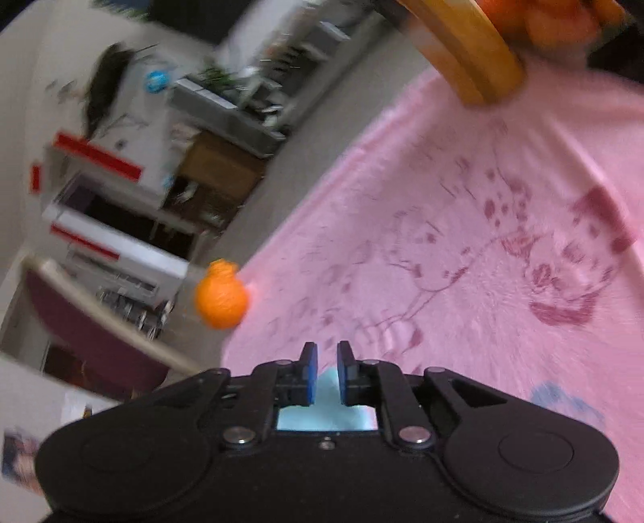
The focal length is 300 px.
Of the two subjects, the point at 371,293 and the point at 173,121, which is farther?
the point at 173,121

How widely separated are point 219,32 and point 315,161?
1.245 meters

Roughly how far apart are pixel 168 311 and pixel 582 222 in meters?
4.306

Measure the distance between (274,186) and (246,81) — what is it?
819 millimetres

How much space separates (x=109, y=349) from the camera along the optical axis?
1.654 feet

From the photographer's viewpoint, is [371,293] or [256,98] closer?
[371,293]

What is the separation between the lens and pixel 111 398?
1.815m

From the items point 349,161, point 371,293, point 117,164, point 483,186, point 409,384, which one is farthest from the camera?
point 117,164

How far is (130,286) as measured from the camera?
128.81 inches

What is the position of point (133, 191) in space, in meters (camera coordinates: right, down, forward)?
(-2.121, -0.949, 2.665)

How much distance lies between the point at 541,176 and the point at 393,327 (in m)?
0.179

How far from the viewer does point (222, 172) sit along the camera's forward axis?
6.574ft

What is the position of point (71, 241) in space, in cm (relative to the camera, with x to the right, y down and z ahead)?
(-311.9, -44.8, 262.5)

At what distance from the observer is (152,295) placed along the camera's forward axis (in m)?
3.489

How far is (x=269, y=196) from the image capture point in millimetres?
1915

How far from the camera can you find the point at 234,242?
7.178ft

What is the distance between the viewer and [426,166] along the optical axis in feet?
0.952

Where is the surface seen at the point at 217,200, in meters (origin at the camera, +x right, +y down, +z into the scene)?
(-0.873, -0.616, 2.206)

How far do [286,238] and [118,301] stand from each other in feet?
12.848

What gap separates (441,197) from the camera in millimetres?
260

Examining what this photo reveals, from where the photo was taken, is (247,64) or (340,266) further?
(247,64)

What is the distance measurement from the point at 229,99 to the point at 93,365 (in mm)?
1917

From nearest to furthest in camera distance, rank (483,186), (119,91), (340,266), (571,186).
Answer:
1. (571,186)
2. (483,186)
3. (340,266)
4. (119,91)
